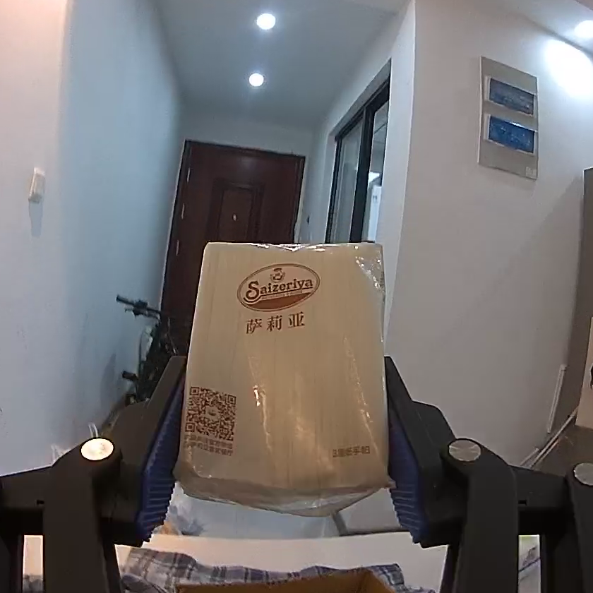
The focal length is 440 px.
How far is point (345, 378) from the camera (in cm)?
9.4
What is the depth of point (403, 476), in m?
0.074
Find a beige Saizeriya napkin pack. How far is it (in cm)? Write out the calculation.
Pixel: (282, 378)
Opposite edges: (185, 379), (384, 380)
Apparent span = √((384 - 185)² + (380 - 379)²) = 199 px
True span ≈ 4.5 cm
Distance from the camera = focal length · true span / apparent span = 440 · 4.5 / 199 = 9.9 cm
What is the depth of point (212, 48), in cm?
261.4
